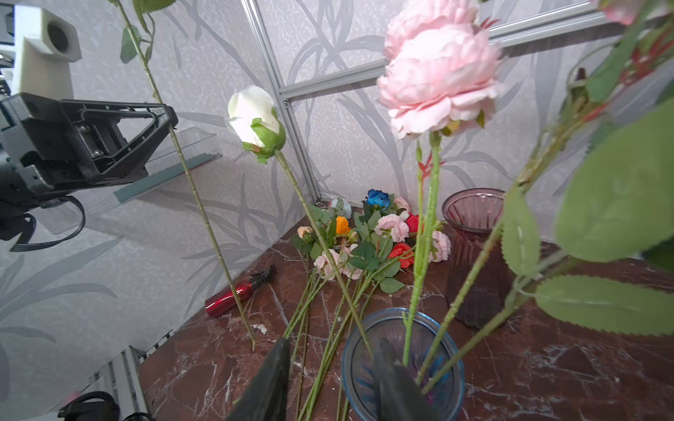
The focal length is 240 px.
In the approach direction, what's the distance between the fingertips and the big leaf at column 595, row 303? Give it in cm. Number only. 1.9
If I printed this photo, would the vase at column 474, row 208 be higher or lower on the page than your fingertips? higher
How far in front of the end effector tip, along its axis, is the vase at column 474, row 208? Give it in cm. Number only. 27.0
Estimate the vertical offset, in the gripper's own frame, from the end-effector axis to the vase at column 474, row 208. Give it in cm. 7.4 down
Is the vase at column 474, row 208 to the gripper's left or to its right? right
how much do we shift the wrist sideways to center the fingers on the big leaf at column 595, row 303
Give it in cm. 12.8 right
